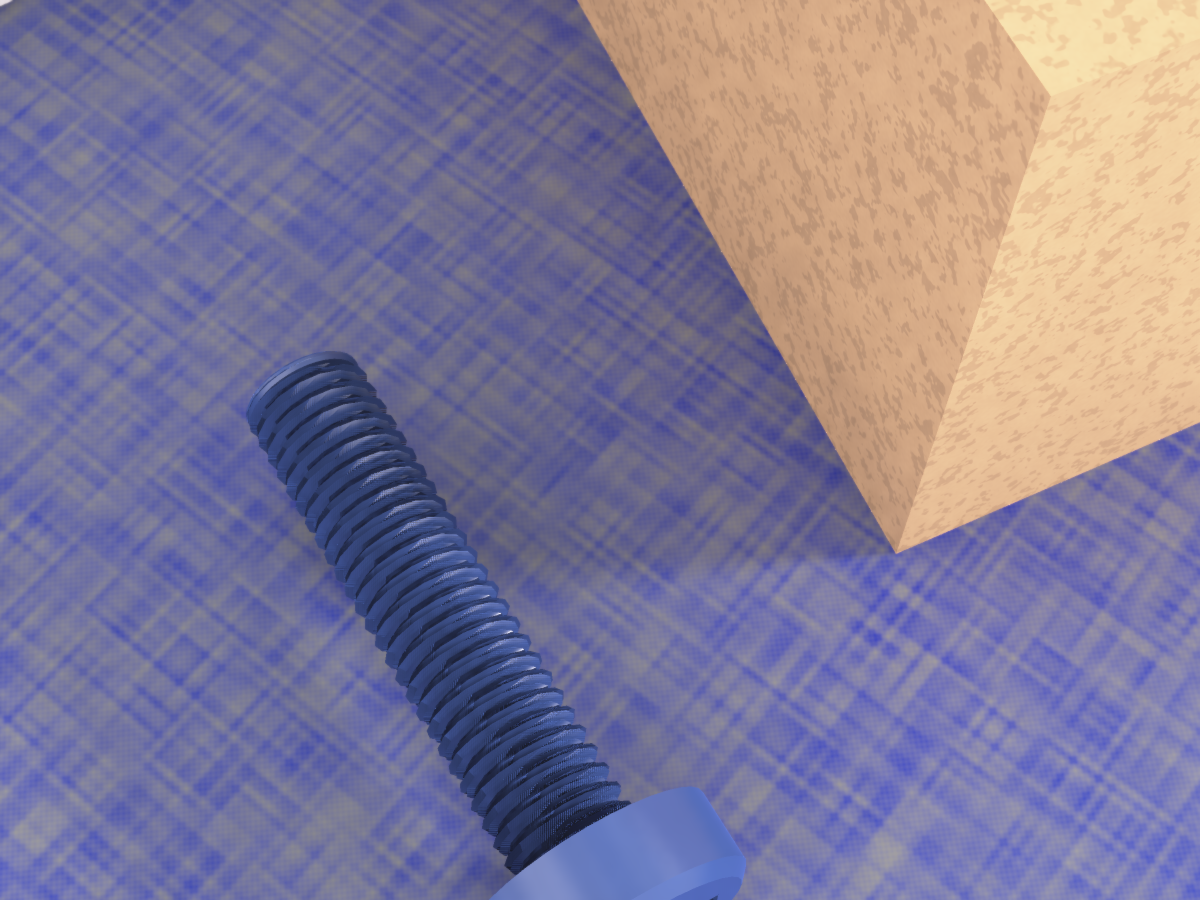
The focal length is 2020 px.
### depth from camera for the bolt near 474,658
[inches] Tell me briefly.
11 inches from the camera.

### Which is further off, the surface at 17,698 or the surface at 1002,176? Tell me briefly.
The surface at 17,698 sits farther back.

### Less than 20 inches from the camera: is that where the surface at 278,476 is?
yes

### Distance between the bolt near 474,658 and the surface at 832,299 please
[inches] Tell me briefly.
3 inches or so.

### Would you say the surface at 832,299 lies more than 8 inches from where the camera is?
yes

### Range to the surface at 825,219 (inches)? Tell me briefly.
That's 12 inches.

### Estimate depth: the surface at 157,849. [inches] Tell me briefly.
12 inches.

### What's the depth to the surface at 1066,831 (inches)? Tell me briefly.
Estimated at 12 inches.

